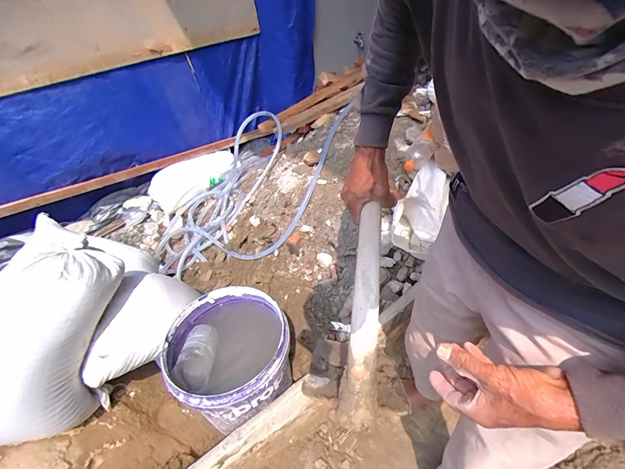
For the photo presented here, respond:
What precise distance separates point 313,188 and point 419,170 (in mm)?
397

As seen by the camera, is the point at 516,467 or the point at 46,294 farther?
the point at 46,294

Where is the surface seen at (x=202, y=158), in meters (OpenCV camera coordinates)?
(-0.657, -0.452, 1.785)

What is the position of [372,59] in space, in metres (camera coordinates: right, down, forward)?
(0.090, -0.262, 0.449)

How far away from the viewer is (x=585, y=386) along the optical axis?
0.885 ft

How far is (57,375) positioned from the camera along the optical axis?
68.5cm

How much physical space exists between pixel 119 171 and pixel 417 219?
153.2 cm

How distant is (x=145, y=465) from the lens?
0.789 m

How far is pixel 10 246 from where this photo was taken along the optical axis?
1.439 metres

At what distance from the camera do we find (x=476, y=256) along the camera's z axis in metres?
0.383

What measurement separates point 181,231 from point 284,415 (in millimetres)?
1061

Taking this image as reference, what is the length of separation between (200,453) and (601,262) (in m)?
0.994

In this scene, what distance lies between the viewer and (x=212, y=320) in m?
0.887

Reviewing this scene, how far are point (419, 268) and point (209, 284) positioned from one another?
0.824m

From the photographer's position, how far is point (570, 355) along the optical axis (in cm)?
33.2

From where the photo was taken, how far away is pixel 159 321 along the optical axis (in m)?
0.893

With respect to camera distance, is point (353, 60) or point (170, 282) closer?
point (170, 282)

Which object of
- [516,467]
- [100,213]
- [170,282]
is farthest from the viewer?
[100,213]

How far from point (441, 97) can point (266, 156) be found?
5.286 feet

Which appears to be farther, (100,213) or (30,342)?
(100,213)

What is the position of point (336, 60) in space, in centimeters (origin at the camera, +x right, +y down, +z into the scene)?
(15.2, -111.9, 193.0)

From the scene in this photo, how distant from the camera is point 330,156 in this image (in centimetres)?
124.3

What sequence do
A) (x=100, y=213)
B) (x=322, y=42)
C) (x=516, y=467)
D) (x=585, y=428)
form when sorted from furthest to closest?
(x=322, y=42), (x=100, y=213), (x=516, y=467), (x=585, y=428)
